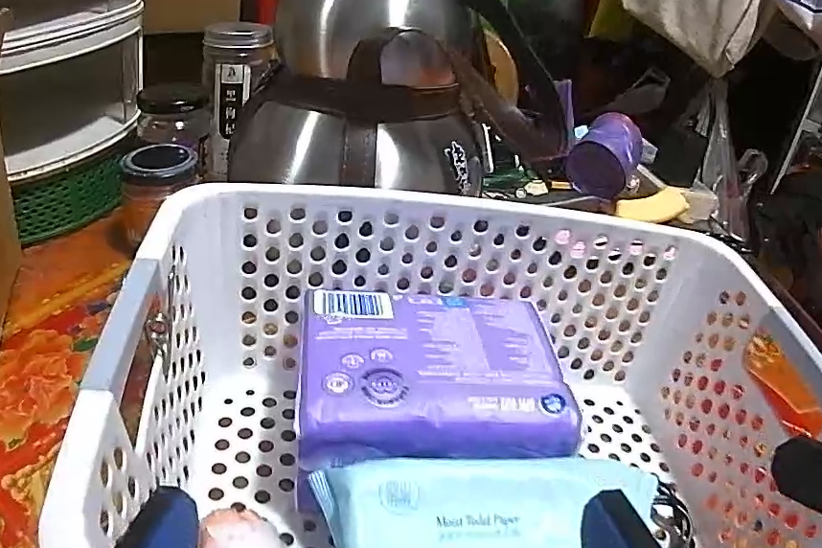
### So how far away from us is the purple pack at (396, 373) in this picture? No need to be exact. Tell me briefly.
I'd estimate 0.24 metres.

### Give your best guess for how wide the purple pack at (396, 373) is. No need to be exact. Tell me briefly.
Close to 0.11 metres.

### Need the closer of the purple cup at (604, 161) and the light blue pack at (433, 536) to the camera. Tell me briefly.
The light blue pack is closest.

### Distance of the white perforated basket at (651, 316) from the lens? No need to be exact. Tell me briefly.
Around 0.33 metres.

